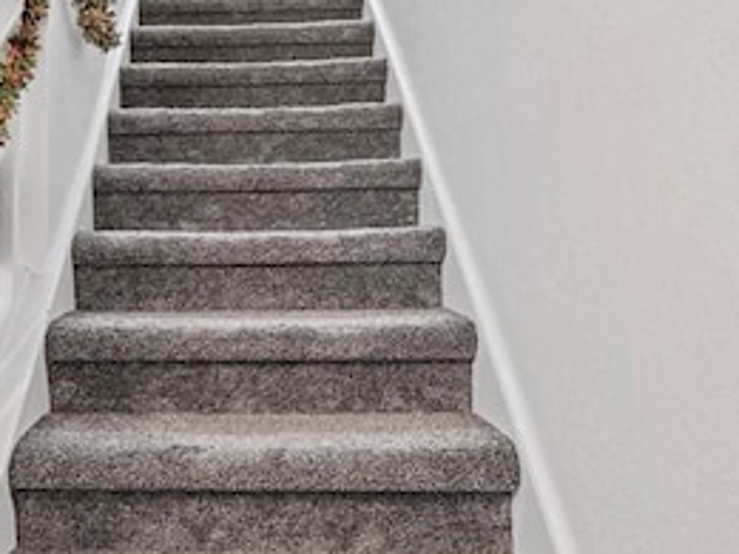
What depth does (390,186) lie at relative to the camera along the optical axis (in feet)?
6.99

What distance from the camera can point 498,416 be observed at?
151 cm

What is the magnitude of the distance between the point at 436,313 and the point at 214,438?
1.92ft

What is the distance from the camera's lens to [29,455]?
127cm

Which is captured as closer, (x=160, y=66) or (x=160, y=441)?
(x=160, y=441)

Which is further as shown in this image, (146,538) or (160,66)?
(160,66)

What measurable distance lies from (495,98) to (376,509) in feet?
2.52

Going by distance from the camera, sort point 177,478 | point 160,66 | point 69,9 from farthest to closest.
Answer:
point 160,66 → point 69,9 → point 177,478

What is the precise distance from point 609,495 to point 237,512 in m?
0.56

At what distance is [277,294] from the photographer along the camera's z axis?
1870 millimetres

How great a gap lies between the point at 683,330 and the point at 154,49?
2.16 meters

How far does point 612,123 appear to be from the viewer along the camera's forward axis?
3.65 feet

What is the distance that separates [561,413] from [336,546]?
414 mm

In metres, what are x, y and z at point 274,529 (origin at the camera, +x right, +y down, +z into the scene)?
(-0.16, 0.41, 1.35)

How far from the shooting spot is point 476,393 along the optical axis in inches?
64.2

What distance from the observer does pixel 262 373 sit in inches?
62.6

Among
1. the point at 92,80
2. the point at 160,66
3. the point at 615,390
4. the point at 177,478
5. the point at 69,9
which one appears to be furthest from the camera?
the point at 160,66

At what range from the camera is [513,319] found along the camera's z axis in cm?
150

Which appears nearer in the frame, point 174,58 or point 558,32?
point 558,32

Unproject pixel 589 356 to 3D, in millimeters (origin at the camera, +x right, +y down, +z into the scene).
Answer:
(280, 105, 1191)

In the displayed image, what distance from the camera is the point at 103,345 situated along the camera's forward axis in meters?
1.53

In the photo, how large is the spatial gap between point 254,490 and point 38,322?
0.54 m

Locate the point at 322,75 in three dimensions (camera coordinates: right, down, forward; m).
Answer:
(-0.16, -0.62, 2.56)
